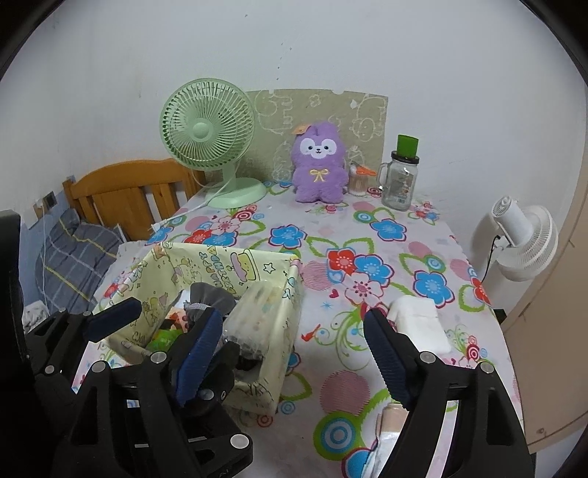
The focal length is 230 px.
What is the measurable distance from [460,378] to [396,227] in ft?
1.502

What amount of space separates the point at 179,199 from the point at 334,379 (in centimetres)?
79.3

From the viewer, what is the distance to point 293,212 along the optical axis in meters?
0.521

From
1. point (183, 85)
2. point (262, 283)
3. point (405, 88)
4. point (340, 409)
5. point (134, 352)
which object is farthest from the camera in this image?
point (405, 88)

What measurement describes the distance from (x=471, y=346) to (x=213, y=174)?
31.69 inches

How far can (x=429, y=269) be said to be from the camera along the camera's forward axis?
0.360 meters

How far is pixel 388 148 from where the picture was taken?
0.569 metres

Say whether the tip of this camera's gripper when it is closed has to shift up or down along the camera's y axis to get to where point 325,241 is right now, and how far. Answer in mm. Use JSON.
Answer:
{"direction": "up", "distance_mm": 56}

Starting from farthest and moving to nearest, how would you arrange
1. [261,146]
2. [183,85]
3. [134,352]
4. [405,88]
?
1. [261,146]
2. [405,88]
3. [183,85]
4. [134,352]

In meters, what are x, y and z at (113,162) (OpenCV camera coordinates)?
(-0.761, -0.378, 0.680)

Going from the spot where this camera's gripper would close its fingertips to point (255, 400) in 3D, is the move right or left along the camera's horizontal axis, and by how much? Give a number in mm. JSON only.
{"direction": "left", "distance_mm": 30}

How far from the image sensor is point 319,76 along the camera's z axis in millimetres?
471

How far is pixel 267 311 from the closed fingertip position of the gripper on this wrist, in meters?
0.095

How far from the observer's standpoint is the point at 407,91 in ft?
1.471

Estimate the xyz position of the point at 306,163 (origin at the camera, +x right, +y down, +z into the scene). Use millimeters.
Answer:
(34, -216, 527)

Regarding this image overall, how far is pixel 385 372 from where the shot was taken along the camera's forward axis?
0.271 feet

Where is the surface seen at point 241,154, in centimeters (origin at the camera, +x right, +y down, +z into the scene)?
(-11.4, -21.8, 46.5)

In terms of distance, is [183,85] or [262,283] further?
[183,85]

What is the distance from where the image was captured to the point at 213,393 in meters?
0.081

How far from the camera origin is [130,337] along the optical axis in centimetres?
20.8

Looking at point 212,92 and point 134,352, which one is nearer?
point 134,352

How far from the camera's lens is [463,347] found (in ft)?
0.765

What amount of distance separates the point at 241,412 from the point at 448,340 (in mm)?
268

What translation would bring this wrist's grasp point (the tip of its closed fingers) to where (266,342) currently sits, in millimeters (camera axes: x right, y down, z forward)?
(-24, 43, 58)

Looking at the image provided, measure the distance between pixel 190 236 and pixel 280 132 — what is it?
389 millimetres

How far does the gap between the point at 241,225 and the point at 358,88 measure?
1.575ft

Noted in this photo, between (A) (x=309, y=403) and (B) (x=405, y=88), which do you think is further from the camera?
(B) (x=405, y=88)
